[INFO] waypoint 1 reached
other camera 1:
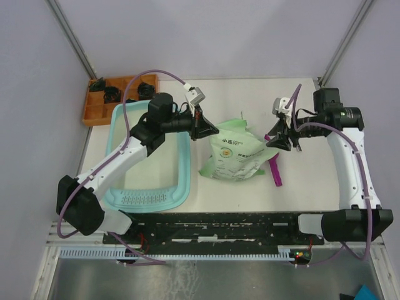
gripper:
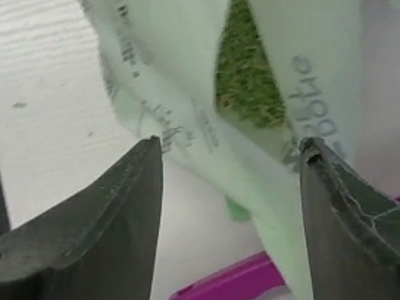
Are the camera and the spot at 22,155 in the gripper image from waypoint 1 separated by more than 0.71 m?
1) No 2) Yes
1
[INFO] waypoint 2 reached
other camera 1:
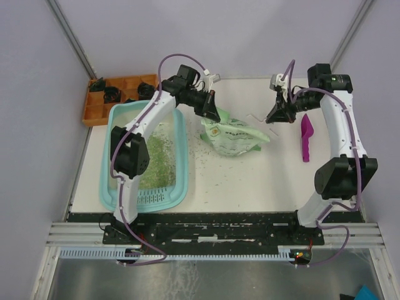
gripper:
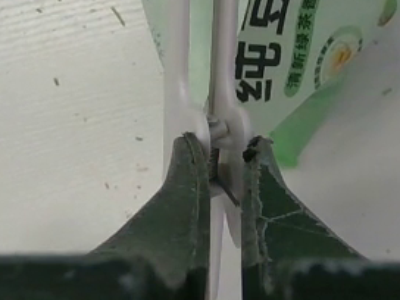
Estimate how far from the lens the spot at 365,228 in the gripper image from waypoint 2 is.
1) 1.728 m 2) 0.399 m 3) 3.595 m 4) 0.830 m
2
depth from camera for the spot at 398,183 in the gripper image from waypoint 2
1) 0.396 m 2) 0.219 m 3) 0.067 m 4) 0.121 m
1
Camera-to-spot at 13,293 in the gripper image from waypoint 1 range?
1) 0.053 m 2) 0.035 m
1
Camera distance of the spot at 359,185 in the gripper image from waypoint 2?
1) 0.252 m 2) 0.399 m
2
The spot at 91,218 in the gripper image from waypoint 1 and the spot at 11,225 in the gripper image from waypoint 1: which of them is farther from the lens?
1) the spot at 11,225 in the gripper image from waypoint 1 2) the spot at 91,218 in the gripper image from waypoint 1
1
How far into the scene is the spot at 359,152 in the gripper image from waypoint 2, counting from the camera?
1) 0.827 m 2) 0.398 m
2
